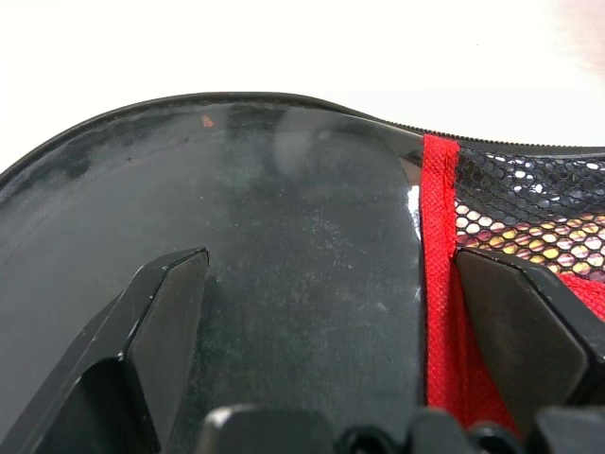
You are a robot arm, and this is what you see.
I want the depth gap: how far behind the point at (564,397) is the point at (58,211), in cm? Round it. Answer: 6
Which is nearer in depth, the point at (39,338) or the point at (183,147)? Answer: point at (39,338)
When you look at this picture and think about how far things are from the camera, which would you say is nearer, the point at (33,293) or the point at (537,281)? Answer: point at (537,281)
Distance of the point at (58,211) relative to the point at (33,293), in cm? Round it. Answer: 3
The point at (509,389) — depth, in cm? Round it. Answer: 8
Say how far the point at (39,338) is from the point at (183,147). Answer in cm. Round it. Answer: 7
